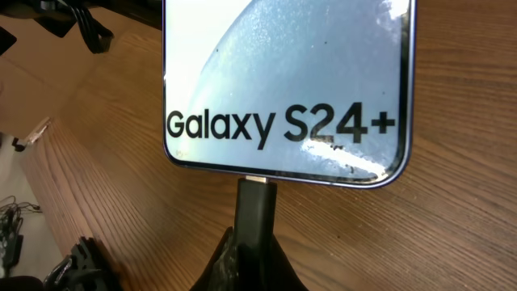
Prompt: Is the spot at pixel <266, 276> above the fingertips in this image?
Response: no

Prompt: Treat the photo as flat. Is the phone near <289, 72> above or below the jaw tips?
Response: above

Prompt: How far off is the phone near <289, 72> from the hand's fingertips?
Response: 0.061m

